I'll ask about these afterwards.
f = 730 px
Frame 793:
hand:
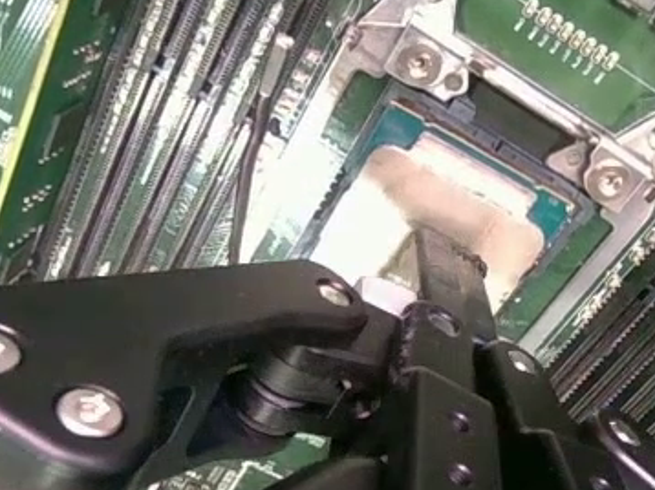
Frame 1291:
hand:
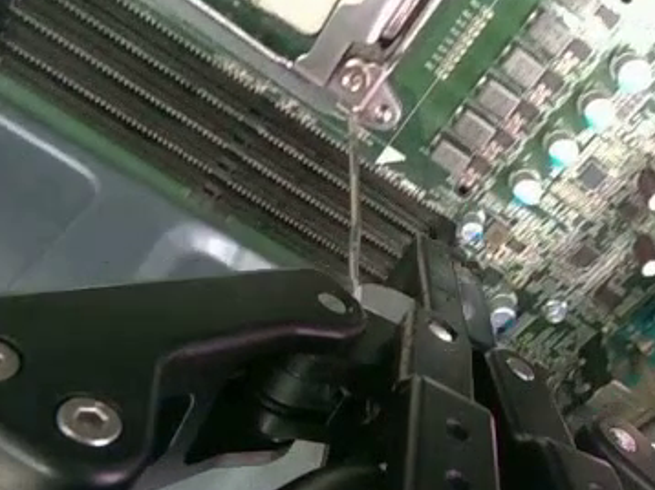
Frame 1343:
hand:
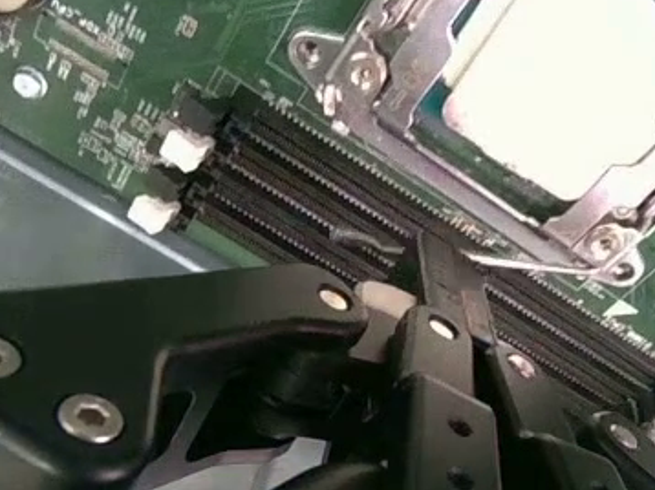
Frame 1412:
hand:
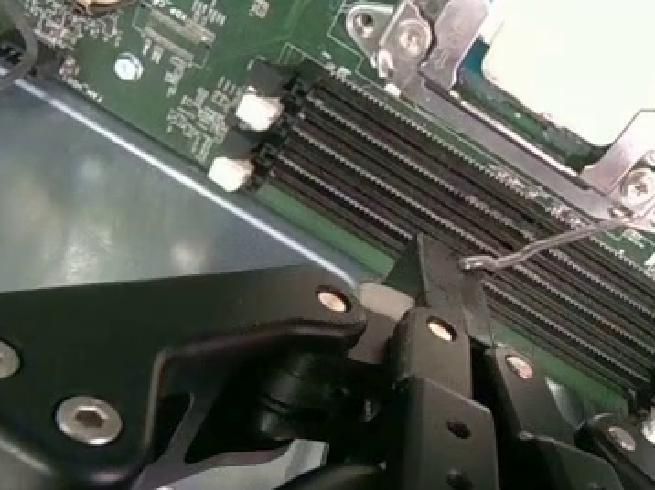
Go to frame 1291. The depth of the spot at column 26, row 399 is 73 millimeters.
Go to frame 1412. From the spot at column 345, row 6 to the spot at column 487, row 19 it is 38 millimeters.
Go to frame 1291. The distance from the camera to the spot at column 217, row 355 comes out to 95 millimeters.
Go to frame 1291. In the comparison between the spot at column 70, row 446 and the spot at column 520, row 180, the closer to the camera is the spot at column 70, row 446.
